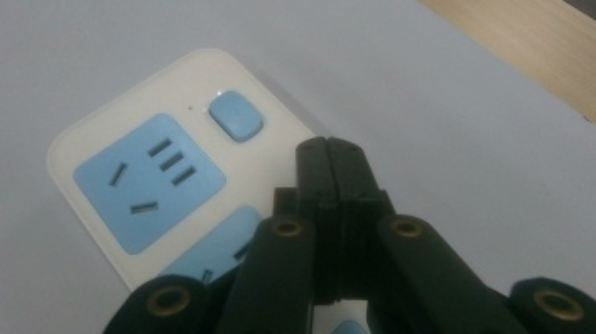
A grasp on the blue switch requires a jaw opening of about 0.012 m.
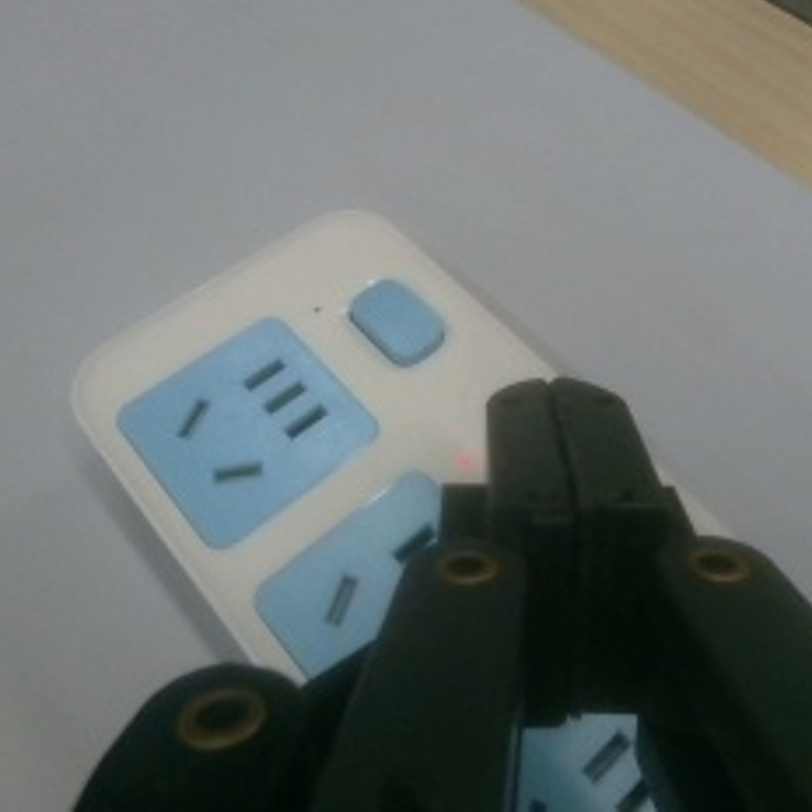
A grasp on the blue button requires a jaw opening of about 0.013 m.
